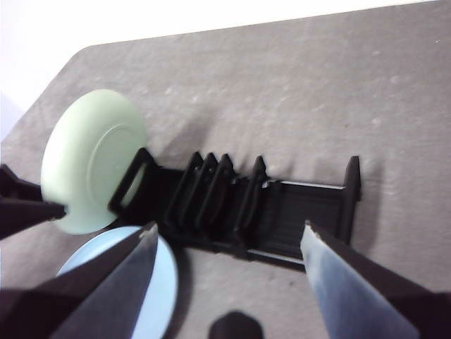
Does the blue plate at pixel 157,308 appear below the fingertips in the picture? yes
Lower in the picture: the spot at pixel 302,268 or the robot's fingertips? the spot at pixel 302,268
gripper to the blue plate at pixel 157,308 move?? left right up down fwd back 3.6in to the left / 9.3in down / 7.7in forward
